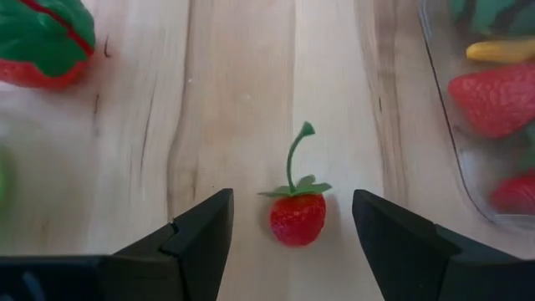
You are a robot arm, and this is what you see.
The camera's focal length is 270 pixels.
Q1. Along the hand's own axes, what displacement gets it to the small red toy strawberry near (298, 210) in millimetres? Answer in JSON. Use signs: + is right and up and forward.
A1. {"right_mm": 1, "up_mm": -2, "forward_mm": -5}

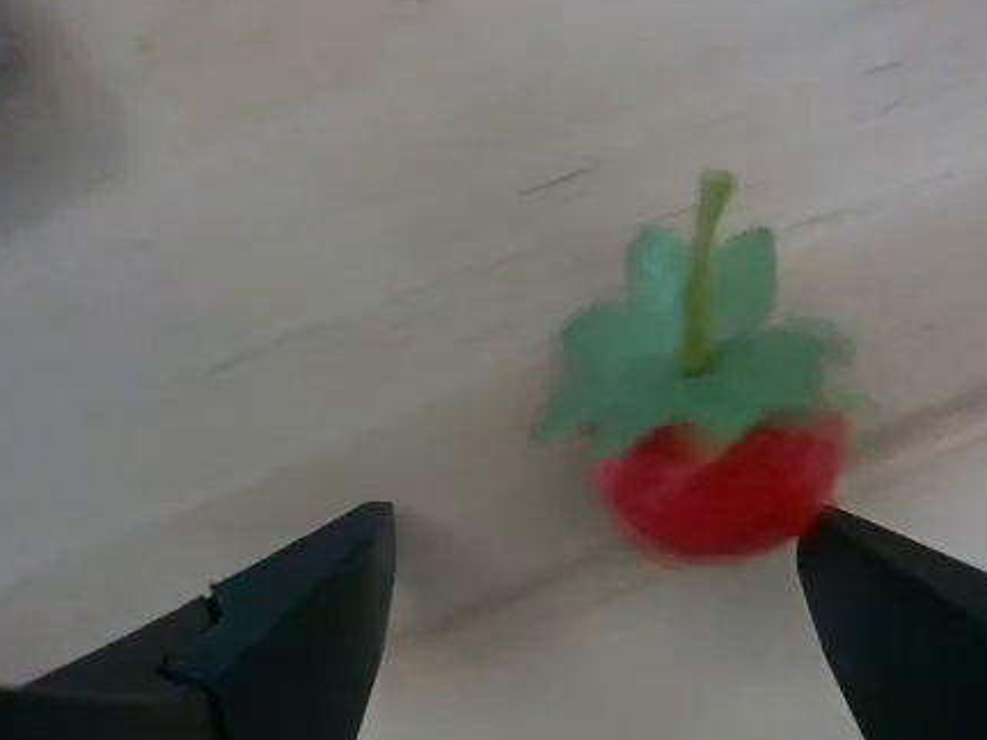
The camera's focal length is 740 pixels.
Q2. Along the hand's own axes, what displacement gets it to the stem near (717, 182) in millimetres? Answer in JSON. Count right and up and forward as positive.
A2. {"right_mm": 15, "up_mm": 49, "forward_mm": 10}

